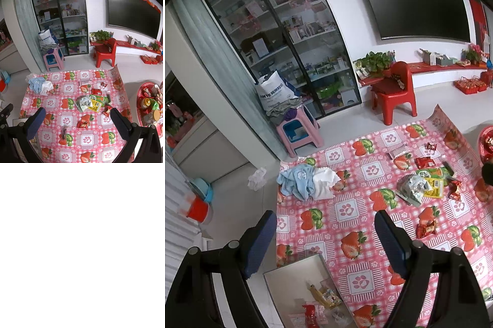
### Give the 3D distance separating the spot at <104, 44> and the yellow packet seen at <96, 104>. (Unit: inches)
57.3

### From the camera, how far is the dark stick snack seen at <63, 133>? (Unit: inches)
15.2

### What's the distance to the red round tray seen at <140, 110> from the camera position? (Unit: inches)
27.2

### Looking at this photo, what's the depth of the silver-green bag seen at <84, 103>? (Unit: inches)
18.3

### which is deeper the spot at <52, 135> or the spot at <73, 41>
spot at <73, 41>

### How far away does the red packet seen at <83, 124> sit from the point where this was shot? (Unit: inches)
15.7

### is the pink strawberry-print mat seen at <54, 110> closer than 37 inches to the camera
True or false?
true

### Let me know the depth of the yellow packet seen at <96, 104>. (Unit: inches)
19.2

